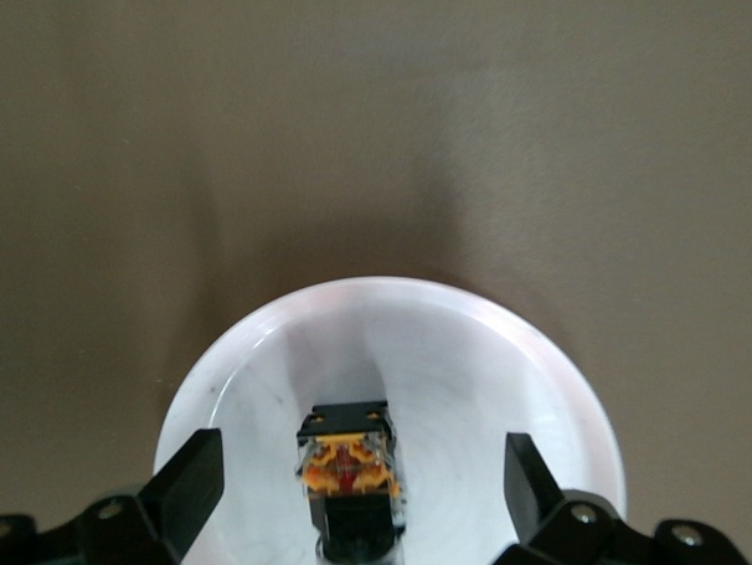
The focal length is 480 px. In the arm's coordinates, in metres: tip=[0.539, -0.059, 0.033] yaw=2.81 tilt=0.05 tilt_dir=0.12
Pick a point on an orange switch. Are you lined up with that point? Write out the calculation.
Orange switch: at (351, 467)
Where the gripper would land: (372, 424)
Gap right in the image ≈ -0.007 m
Gap up in the image ≈ -0.014 m
Image right, in the arm's axes = (cos(yaw), sin(yaw)) = (cos(2.81), sin(2.81)) = (-0.946, 0.326)
Image up, in the arm's axes = (-sin(yaw), cos(yaw)) = (-0.326, -0.946)
Move = gap right × image right + gap up × image up = -0.007 × (-0.946, 0.326) + (-0.014) × (-0.326, -0.946) = (0.011, 0.011) m
Target = tip + move = (0.539, -0.059) + (0.011, 0.011) = (0.550, -0.048) m
Distance to move = √(0.011² + 0.011²) = 0.016 m
Lined up (within 0.02 m)? 0.016 < 0.02, so yes
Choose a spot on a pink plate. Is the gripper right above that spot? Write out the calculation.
Pink plate: at (521, 366)
Where the gripper would land: (372, 424)
Gap right in the image ≈ 0.058 m
Gap up in the image ≈ 0.017 m
Image right, in the arm's axes = (cos(yaw), sin(yaw)) = (cos(2.81), sin(2.81)) = (-0.946, 0.326)
Image up, in the arm's axes = (-sin(yaw), cos(yaw)) = (-0.326, -0.946)
Move = gap right × image right + gap up × image up = 0.058 × (-0.946, 0.326) + 0.017 × (-0.326, -0.946) = (-0.060, 0.003) m
Target = tip + move = (0.539, -0.059) + (-0.060, 0.003) = (0.479, -0.056) m
Distance to move = √((-0.060)² + 0.003²) = 0.060 m
Lined up (within 0.02 m)? 0.060 ≥ 0.02, so no
